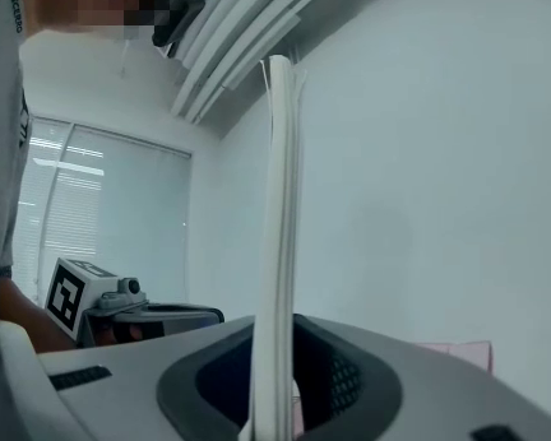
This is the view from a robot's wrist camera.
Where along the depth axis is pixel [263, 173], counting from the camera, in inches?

Approximately 46.6 in.

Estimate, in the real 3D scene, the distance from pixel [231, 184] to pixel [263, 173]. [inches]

Approximately 14.7 in.

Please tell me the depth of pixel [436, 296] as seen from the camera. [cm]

Approximately 46.5 cm.

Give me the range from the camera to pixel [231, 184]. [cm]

Approximately 145.1 cm.

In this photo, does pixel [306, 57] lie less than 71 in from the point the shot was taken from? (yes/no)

Yes.

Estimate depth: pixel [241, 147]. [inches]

Approximately 56.5 in.

